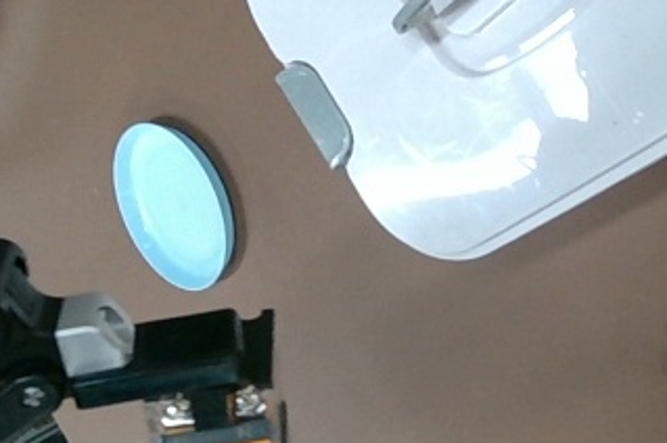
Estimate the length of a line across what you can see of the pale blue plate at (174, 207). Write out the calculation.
Physical span ≈ 18.5 cm
Opposite edges: (134, 125), (213, 282)
Span in pixels = sqrt((213 - 134)^2 + (282 - 125)^2) = 176 px
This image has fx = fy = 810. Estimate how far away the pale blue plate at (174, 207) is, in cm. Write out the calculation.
Distance = focal length * physical span / span in pixels = 810 * 18.5 / 176 = 85.1 cm
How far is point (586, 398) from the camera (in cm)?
62.1
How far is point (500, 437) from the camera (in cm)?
69.1
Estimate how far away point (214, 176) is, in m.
0.798
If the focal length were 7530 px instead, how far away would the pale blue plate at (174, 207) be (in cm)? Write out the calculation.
Distance = focal length * physical span / span in pixels = 7530 * 18.5 / 176 = 791.5 cm
